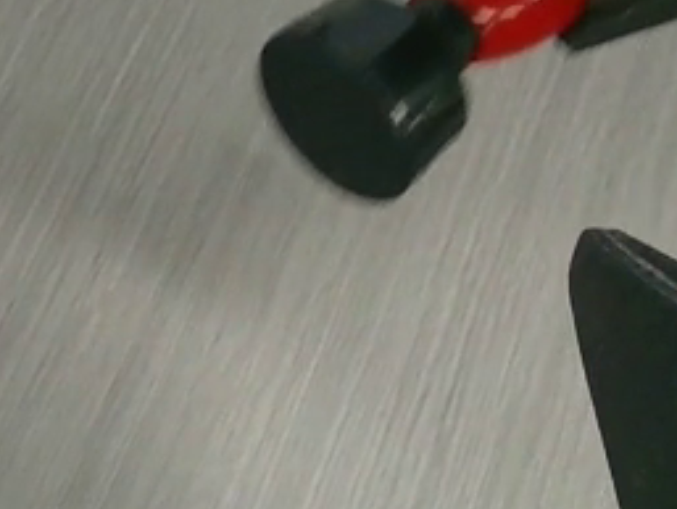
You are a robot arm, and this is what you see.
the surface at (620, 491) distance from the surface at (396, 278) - 24.3 centimetres
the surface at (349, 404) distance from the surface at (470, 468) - 4.9 centimetres
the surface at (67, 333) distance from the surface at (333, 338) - 9.1 centimetres
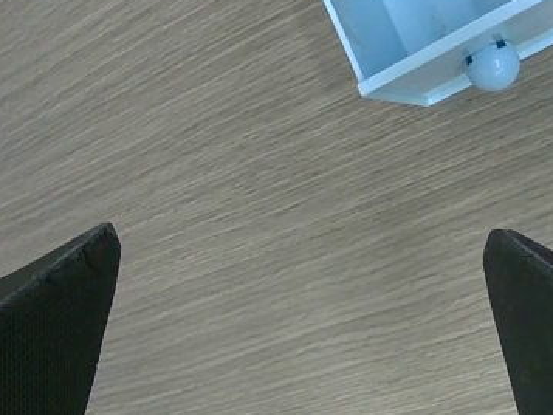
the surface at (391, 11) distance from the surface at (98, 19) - 16.8 centimetres
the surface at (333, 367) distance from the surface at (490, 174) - 11.5 centimetres
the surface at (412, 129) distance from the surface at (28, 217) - 23.3 centimetres
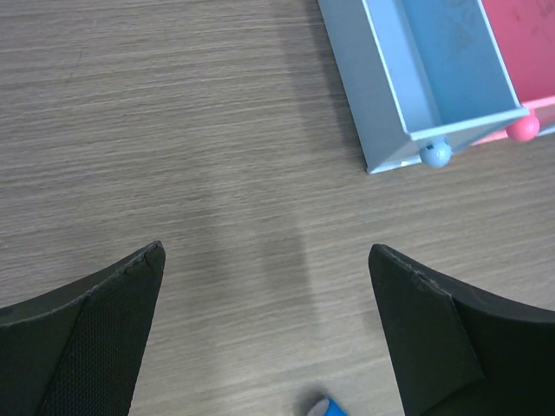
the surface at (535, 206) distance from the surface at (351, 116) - 16.7 centimetres
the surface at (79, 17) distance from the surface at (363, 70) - 21.2 centimetres
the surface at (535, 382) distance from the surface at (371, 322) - 18.7 centimetres
